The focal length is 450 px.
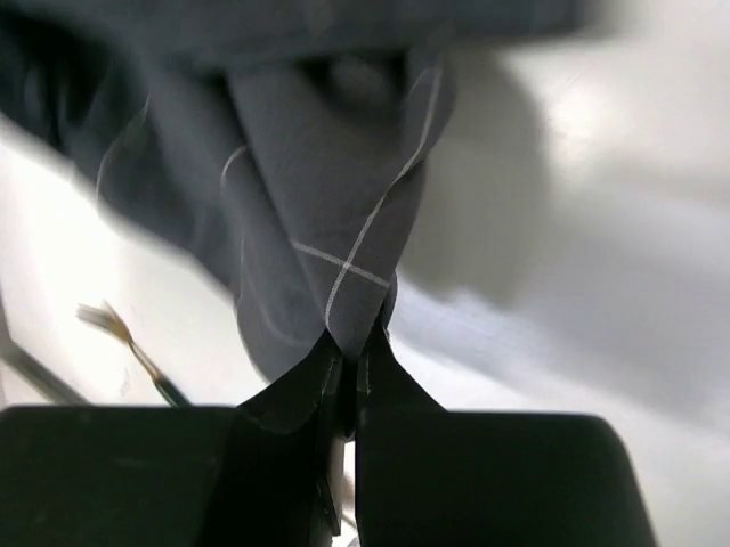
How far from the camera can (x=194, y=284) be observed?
0.356 m

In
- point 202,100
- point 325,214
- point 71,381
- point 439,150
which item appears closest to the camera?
point 325,214

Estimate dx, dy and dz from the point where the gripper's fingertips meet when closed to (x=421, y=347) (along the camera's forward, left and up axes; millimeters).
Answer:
(106, -32, -25)

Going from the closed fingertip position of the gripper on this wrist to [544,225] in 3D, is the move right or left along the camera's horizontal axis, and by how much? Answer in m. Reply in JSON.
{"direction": "right", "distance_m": 0.083}

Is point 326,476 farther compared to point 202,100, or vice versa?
point 202,100

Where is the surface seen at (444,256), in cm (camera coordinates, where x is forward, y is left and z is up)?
(23.4, -3.6, 0.7)

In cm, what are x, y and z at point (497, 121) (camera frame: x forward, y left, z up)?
(20.2, -5.6, 6.8)

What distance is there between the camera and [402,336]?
26.1 cm

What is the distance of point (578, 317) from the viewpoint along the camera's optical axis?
20.8 cm

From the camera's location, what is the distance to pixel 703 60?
161mm

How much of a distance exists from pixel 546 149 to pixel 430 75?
61mm

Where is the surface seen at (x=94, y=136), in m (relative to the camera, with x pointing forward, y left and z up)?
(0.256, 0.162, 0.078)

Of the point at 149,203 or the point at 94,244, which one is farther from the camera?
the point at 94,244

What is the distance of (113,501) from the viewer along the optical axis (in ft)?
0.097

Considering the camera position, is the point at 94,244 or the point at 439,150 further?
the point at 94,244

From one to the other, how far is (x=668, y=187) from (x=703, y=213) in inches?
0.63

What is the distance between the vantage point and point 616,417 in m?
0.212

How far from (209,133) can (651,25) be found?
7.15 inches

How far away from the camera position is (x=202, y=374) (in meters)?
0.391

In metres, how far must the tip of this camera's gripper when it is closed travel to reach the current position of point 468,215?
0.100

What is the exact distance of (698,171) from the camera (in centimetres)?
17.0

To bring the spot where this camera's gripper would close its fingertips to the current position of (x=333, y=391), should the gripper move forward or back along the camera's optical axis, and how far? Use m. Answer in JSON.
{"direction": "back", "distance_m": 0.062}

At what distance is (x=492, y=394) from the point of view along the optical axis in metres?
0.243

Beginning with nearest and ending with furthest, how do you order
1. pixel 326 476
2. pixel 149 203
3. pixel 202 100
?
1. pixel 326 476
2. pixel 202 100
3. pixel 149 203

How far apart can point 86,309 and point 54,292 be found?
63 mm

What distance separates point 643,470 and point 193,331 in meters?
0.331

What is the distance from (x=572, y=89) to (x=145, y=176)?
0.737ft
